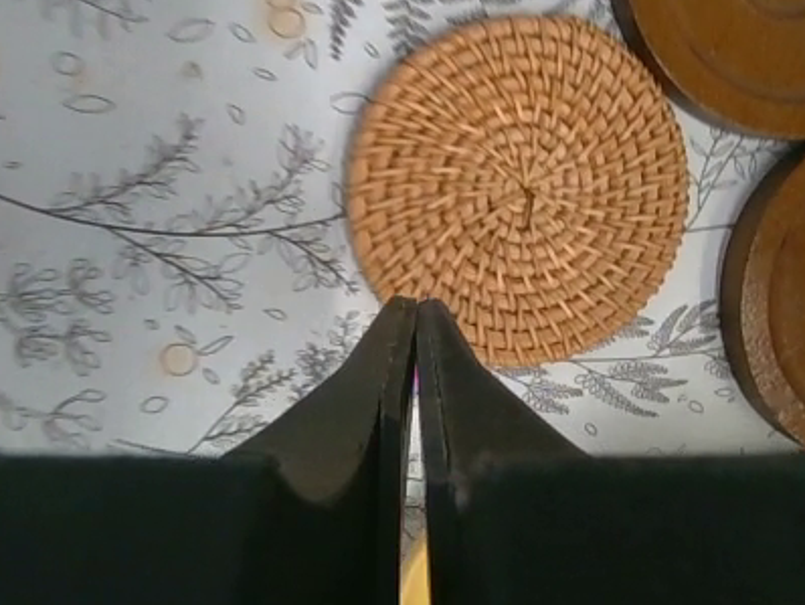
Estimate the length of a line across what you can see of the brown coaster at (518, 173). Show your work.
True span: about 9.7 cm
Edges: (377, 96), (667, 270)
Apparent span = sqrt((667 - 377)^2 + (270 - 96)^2) = 338 px
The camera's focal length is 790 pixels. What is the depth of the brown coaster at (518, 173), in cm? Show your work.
Depth = focal length * true span / apparent span = 790 * 9.7 / 338 = 22.7 cm
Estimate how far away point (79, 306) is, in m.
0.202
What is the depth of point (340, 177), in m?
0.213
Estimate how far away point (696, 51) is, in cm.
22.1
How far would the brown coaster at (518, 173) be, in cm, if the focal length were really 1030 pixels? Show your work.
Depth = focal length * true span / apparent span = 1030 * 9.7 / 338 = 29.6 cm
